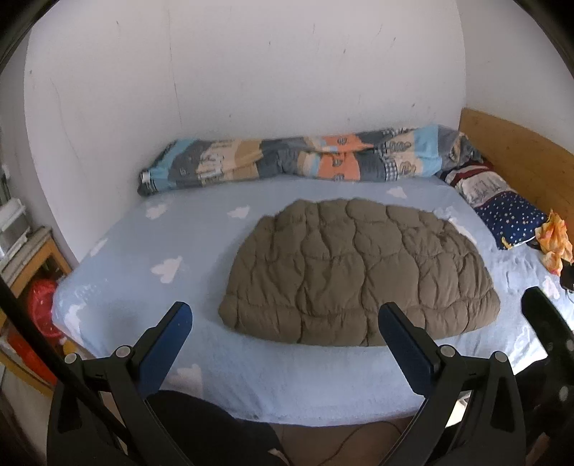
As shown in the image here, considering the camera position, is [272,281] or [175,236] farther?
[175,236]

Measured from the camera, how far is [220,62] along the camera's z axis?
1032 millimetres

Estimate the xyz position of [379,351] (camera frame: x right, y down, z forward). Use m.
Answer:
(0.161, 0.193, 0.319)

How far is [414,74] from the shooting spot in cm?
93.0

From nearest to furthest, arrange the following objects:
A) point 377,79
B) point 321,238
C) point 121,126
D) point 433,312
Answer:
1. point 433,312
2. point 321,238
3. point 121,126
4. point 377,79

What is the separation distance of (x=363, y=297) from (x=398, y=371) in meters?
0.15

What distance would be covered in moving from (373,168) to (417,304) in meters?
0.72

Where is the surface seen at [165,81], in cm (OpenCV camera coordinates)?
(-79.8, -104.6, 102.1)

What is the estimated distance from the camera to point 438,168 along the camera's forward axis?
2.706ft

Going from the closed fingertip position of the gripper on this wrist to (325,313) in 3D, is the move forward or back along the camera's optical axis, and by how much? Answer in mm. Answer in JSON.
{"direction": "forward", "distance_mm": 177}

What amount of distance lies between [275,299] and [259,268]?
2.81 inches

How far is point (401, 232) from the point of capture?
396 millimetres

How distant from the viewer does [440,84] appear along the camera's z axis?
0.92 m

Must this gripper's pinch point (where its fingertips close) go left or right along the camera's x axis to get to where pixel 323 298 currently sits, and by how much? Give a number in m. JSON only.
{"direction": "right", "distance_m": 0.057}

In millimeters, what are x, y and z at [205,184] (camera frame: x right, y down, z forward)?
(-377, -257, 970)

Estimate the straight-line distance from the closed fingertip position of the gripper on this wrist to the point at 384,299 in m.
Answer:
0.23

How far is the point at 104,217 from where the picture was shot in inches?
28.97

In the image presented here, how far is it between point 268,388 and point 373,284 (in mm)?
238

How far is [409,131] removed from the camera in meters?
0.88

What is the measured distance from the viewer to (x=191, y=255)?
0.56 m

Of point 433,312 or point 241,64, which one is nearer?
point 433,312

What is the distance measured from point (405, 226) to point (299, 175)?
0.64 meters

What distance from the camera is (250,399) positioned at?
29.4 cm

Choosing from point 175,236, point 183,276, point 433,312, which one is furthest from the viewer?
point 175,236

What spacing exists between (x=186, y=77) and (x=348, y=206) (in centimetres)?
145.8

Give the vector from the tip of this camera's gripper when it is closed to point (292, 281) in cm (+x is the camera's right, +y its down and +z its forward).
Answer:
(1.2, 3.3, 21.6)
